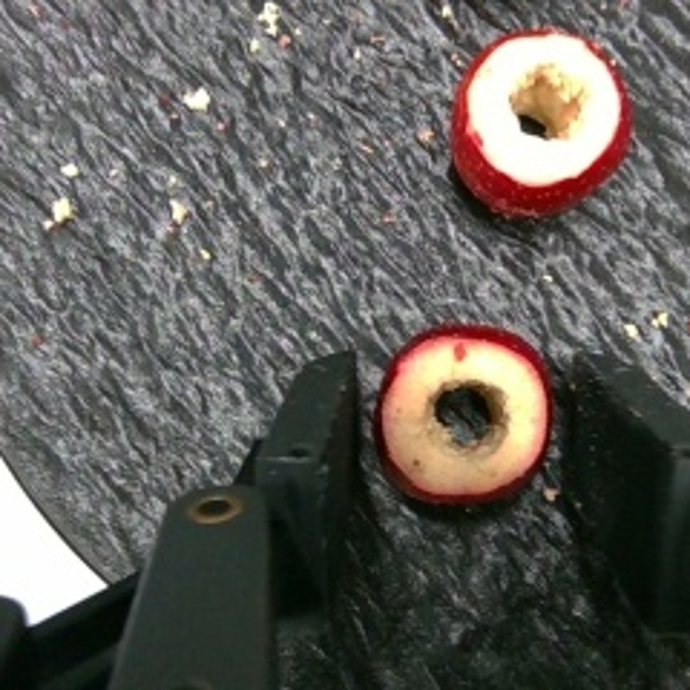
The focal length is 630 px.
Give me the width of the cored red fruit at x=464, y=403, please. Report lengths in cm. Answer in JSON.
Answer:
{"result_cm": 2.7}
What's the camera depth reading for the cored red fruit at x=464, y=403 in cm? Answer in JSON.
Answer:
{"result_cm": 11.5}
